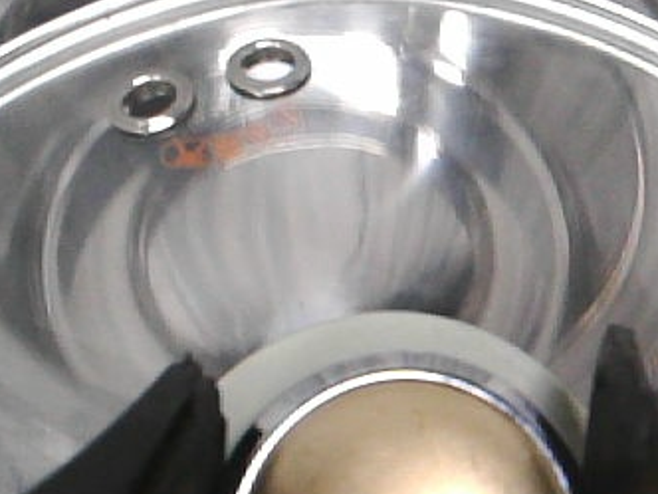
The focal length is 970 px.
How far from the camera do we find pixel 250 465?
0.350 ft

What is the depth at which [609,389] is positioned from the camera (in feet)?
0.37

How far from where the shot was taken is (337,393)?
0.11 m

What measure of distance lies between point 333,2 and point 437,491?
11.9cm

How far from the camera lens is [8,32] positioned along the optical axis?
1.030 feet

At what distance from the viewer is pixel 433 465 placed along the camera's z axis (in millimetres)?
105

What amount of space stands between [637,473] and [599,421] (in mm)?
13

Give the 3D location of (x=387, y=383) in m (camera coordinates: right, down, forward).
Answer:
(0.007, 0.015, 0.108)

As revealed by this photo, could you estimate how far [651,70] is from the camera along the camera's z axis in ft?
0.62

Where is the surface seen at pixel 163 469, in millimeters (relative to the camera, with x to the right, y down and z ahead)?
(-16, 22, 98)

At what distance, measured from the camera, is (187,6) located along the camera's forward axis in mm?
187

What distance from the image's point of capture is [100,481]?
0.300 feet

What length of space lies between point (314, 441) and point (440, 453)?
0.045ft

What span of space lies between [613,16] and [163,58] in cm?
9.0

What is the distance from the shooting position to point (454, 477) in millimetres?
104

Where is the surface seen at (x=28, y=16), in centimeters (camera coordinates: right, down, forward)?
(-9.4, -7.3, 31.9)
